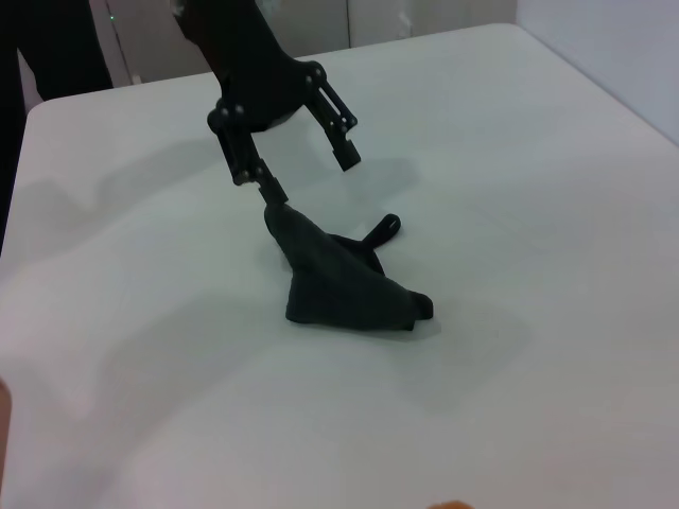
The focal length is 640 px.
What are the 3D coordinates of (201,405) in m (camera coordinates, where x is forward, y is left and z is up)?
(0.399, 0.090, -0.092)

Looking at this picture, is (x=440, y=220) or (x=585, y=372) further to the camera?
(x=440, y=220)

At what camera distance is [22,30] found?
3.474 ft

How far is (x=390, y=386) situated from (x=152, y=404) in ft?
0.49

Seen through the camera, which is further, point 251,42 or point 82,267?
point 82,267

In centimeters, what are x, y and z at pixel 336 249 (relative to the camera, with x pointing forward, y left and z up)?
(44.8, 0.7, 0.5)

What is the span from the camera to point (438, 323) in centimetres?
44.0

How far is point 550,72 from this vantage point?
0.71 m

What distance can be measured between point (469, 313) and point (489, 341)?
28mm

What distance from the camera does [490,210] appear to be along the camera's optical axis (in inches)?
20.92

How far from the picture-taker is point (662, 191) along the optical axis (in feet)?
1.77

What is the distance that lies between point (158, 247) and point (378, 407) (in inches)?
9.08

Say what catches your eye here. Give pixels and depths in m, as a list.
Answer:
- rag (340,280): 0.438 m

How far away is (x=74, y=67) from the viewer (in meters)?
1.15

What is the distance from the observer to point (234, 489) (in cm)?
35.6

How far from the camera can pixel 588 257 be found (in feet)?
1.59

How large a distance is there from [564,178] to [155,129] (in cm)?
39.6

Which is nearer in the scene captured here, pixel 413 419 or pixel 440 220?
pixel 413 419
